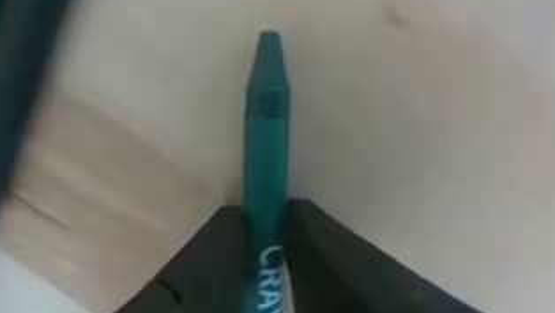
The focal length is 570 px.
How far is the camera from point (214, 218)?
9.8 centimetres

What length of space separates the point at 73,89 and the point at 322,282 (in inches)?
2.00

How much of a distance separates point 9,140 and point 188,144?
3.1 centimetres

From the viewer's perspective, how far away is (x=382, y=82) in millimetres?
92

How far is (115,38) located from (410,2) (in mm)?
46

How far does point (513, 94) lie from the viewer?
0.305 ft

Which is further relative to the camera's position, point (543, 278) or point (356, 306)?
point (543, 278)

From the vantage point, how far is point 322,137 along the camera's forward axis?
96 mm

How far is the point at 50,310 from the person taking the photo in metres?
0.11

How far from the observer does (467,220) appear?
101 mm

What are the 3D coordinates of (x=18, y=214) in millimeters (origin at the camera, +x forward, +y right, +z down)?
(102, -48, 11)

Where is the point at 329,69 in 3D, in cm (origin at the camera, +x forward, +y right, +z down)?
(9.2, 0.8, -1.4)

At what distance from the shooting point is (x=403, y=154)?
0.10 meters

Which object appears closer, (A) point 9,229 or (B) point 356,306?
(B) point 356,306

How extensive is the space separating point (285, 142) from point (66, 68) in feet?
0.13

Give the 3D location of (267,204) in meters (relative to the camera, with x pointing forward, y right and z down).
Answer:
(0.098, -0.002, 0.008)

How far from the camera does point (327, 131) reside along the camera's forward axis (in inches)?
3.76

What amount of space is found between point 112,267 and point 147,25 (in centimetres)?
4.6

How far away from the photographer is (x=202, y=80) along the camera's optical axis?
93 millimetres
